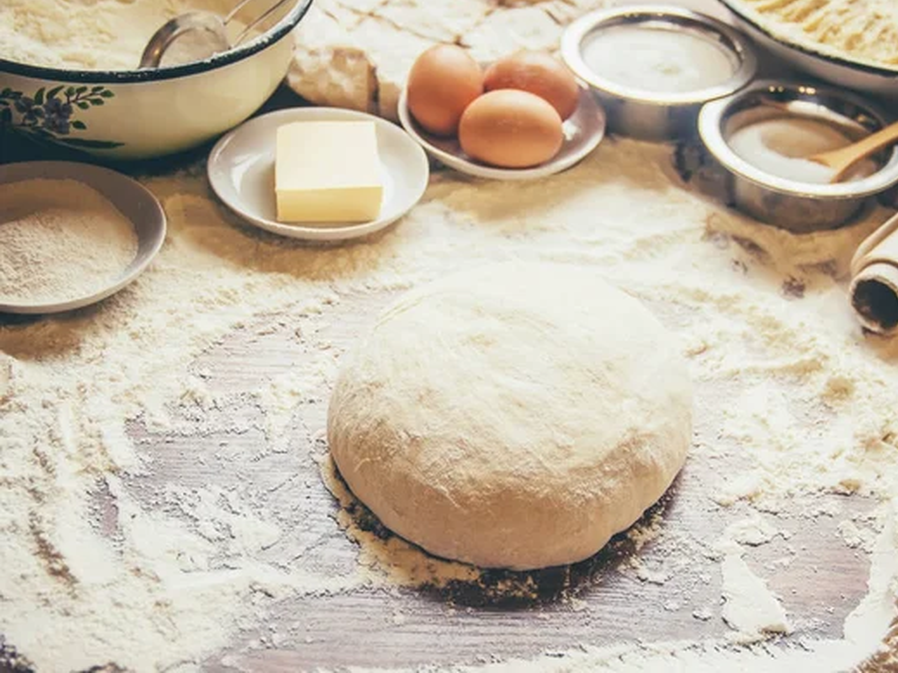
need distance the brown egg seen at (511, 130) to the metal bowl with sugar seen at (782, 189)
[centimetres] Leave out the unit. 15.8
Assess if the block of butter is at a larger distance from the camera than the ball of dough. yes
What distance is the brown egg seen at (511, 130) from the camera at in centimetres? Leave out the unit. 85.9
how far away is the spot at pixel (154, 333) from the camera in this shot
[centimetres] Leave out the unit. 77.5
